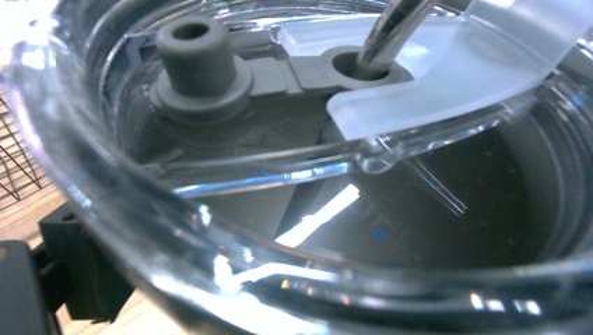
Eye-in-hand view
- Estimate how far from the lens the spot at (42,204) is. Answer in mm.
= 202
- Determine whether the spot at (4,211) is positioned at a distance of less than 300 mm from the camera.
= yes
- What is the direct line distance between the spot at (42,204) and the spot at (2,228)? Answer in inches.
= 0.9
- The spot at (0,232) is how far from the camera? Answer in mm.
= 189
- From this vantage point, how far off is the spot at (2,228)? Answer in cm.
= 19.1
